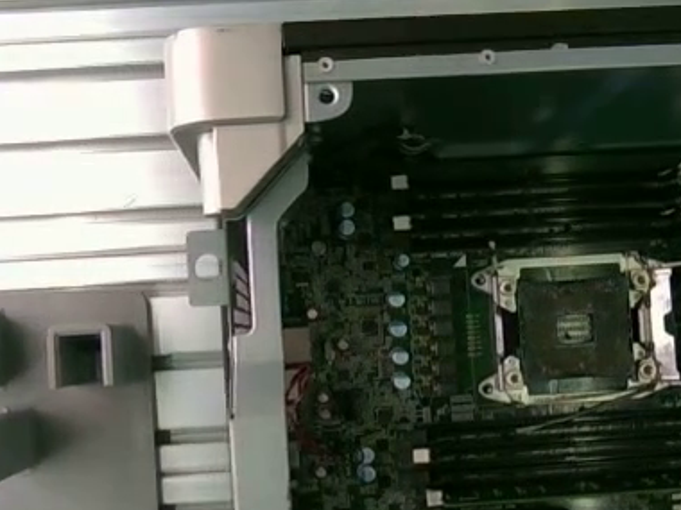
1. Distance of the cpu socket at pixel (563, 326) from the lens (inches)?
~14.4 in.
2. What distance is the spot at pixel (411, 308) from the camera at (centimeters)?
~36.4 cm.
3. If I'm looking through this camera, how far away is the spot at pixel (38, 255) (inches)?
~14.8 in.
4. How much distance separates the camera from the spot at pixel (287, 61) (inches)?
~8.7 in.
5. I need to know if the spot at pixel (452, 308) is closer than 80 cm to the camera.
Yep.
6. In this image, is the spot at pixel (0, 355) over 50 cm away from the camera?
Nope.
